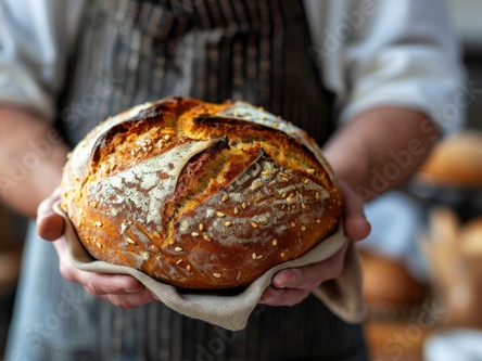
The longest side of the loaf of bread near <200, 193> is approximately 0.247 m.
The distance separating the beige cloth napkin near <249, 298> and the loaf of bread near <200, 193> is roughly 0.102 m.
The beige cloth napkin lies at roughly 0.926 m from the camera.
